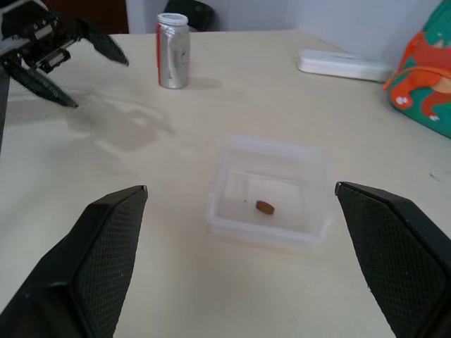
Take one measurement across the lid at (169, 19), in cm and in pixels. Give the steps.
Physical size ≈ 4.4 cm
Edge pixels: (158, 19), (187, 19)
Size in pixels = 187 − 158 = 29 px
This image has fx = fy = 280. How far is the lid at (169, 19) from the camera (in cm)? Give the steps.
Depth = focal length × physical size ÷ size in pixels = 280 × 4.4 ÷ 29 = 42.5 cm
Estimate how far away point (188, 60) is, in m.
0.463
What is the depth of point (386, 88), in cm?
52.2
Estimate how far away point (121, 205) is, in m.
0.078
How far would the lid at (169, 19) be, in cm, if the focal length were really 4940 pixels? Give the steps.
Depth = focal length × physical size ÷ size in pixels = 4940 × 4.4 ÷ 29 = 749.5 cm
